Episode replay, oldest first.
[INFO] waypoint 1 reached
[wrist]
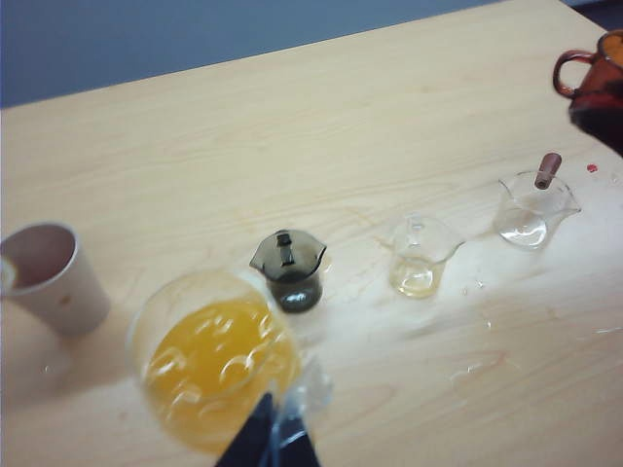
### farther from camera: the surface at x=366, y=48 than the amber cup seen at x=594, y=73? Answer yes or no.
yes

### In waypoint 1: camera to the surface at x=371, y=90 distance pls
25.5 inches

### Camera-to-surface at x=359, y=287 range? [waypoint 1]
17.2 inches

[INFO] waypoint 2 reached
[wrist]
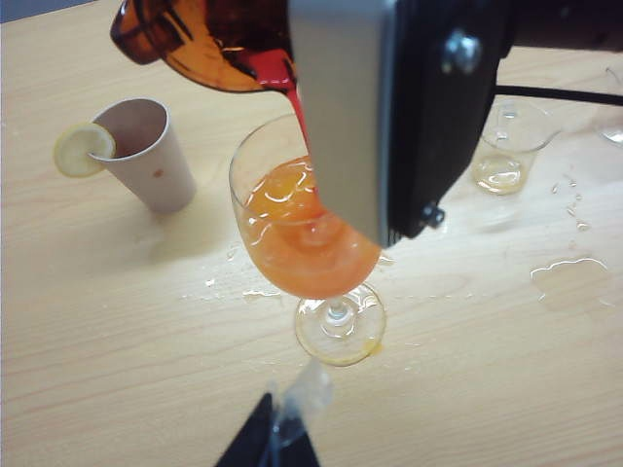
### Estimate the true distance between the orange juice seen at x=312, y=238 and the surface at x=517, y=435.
8.8 inches

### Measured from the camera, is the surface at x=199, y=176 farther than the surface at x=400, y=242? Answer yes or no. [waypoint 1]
yes

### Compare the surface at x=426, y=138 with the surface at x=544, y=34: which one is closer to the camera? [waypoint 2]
the surface at x=426, y=138

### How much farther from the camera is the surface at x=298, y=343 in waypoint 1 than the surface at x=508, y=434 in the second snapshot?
3.7 inches

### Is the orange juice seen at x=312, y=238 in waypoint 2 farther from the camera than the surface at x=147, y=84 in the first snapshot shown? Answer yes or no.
no

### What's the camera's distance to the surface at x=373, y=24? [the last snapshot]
2.8 inches

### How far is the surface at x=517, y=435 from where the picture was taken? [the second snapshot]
12.1 inches

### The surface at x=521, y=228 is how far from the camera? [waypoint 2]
15.3 inches

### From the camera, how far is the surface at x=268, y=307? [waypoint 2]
15.0 inches

